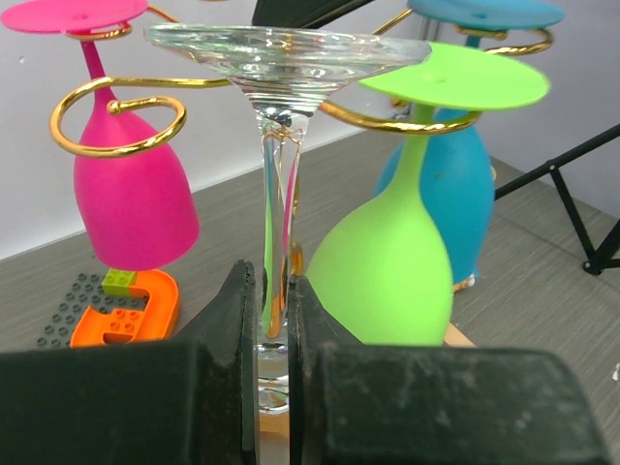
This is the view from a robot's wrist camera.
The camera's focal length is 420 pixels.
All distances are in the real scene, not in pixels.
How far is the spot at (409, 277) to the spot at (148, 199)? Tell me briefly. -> Looks like 17.2 centimeters.
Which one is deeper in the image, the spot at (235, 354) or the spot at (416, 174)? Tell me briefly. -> The spot at (416, 174), it's more distant.
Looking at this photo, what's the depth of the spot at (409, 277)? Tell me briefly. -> Close to 19.0 centimeters.
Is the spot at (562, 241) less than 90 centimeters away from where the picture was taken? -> yep
